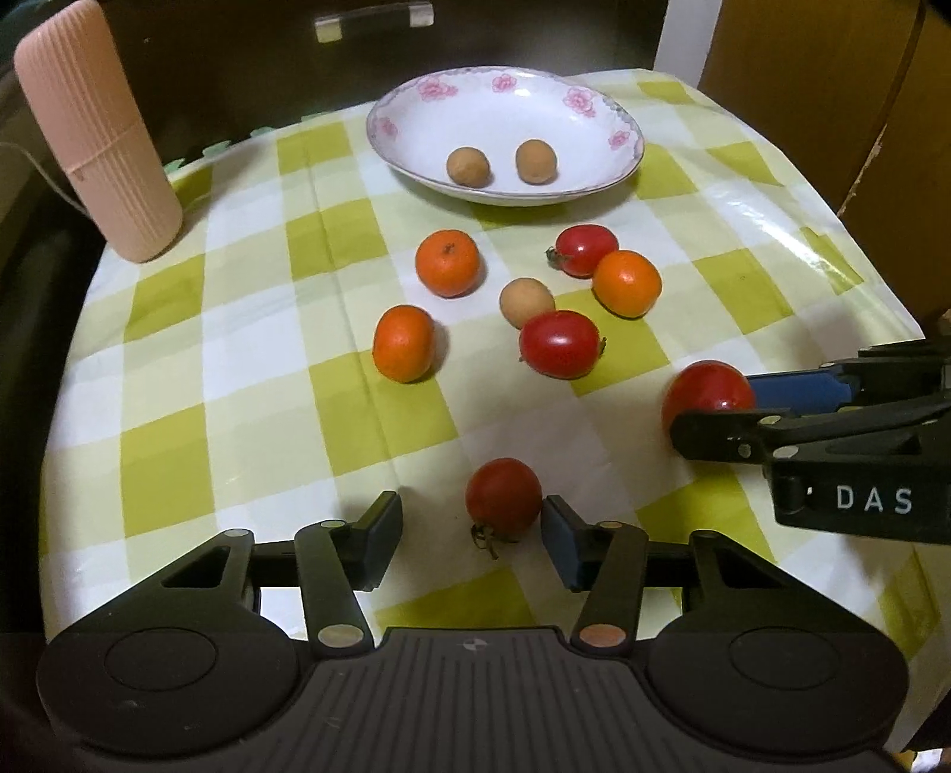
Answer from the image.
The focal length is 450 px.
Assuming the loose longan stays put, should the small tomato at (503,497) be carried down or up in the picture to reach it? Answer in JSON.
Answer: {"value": "up"}
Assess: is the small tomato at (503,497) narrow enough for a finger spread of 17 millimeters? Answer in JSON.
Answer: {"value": false}
